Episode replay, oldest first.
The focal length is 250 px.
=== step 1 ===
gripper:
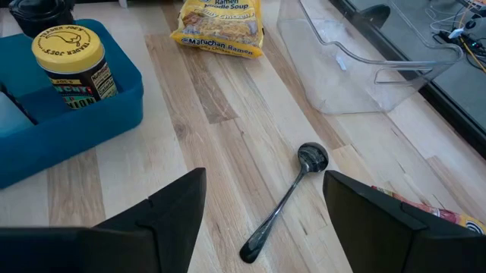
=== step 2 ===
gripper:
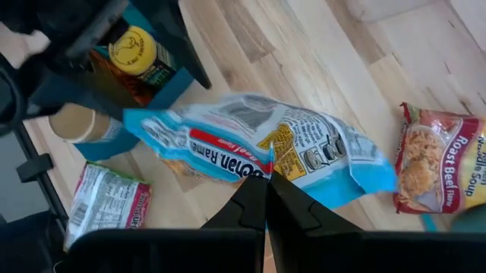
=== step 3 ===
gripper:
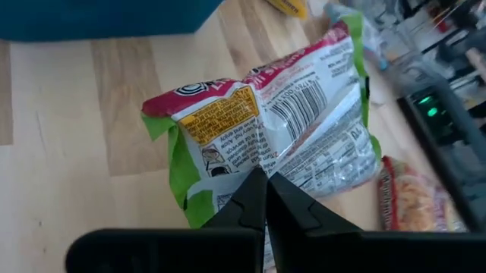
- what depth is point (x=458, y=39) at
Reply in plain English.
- It's about 114 inches away.
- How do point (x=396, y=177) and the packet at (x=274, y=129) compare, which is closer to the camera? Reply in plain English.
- The packet at (x=274, y=129), by the look of it.
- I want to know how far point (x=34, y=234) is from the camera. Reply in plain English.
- Roughly 5 inches.
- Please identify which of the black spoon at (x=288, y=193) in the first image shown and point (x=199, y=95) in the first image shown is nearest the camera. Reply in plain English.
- The closer one is the black spoon at (x=288, y=193) in the first image shown.
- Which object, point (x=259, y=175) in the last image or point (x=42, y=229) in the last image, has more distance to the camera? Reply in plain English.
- The more distant is point (x=42, y=229) in the last image.
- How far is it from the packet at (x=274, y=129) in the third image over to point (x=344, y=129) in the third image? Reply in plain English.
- 2 inches
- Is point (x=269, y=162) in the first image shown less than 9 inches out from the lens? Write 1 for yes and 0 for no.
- 0
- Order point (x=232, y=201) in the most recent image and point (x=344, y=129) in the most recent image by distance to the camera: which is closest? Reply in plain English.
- Looks like point (x=232, y=201) in the most recent image.
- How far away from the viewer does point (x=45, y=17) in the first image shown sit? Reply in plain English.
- Estimated at 9 inches.
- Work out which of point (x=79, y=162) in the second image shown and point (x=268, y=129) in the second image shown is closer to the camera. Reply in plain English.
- Point (x=268, y=129) in the second image shown sits closer.
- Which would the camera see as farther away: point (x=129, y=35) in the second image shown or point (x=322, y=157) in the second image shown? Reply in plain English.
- That's point (x=129, y=35) in the second image shown.
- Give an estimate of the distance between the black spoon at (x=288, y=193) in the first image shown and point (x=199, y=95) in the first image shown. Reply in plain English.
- Looks like 7 inches.
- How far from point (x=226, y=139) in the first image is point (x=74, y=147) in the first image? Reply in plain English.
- Around 6 inches, point to point.
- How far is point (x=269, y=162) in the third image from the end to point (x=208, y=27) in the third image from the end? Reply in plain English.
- ~8 inches
